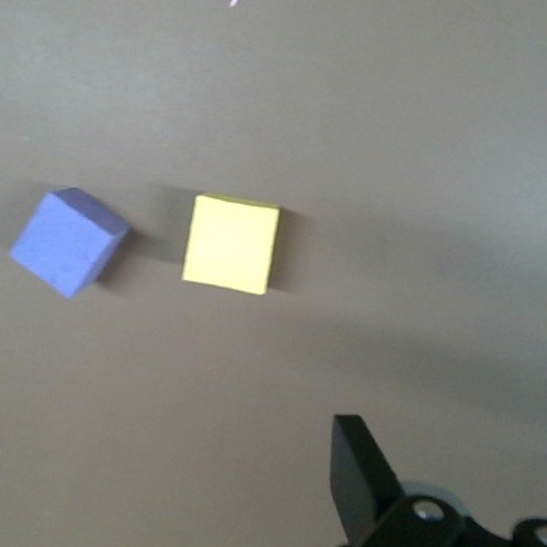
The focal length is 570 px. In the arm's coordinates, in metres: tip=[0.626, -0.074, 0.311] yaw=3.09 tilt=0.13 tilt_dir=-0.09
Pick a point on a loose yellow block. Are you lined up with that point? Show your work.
Loose yellow block: pixel (232, 244)
Spot straight below the gripper: (231, 284)
Gap right in the picture: about 0.002 m
Gap up in the picture: about 0.029 m
Picture right, in the arm's axes = (cos(yaw), sin(yaw)) = (cos(3.09), sin(3.09)) = (-0.999, 0.052)
Picture up, in the arm's axes = (-sin(yaw), cos(yaw)) = (-0.052, -0.999)
Move = gap right * picture right + gap up * picture up = 0.002 * (-0.999, 0.052) + 0.029 * (-0.052, -0.999) = (-0.004, -0.029) m
New position = tip + move = (0.626, -0.074) + (-0.004, -0.029) = (0.622, -0.103) m
Distance to move = sqrt((-0.004)^2 + (-0.029)^2) = 0.029 m
Lined up (within 0.02 m)? 0.029 >= 0.02, so no
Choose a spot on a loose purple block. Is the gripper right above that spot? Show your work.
Loose purple block: pixel (66, 241)
Spot straight below the gripper: (231, 284)
Gap right in the picture: about -0.125 m
Gap up in the picture: about 0.033 m
Picture right, in the arm's axes = (cos(yaw), sin(yaw)) = (cos(3.09), sin(3.09)) = (-0.999, 0.052)
Picture up, in the arm's axes = (-sin(yaw), cos(yaw)) = (-0.052, -0.999)
Move = gap right * picture right + gap up * picture up = -0.125 * (-0.999, 0.052) + 0.033 * (-0.052, -0.999) = (0.123, -0.039) m
New position = tip + move = (0.626, -0.074) + (0.123, -0.039) = (0.749, -0.113) m
Distance to move = sqrt(0.123^2 + (-0.039)^2) = 0.129 m
Lined up (within 0.02 m)? 0.129 >= 0.02, so no
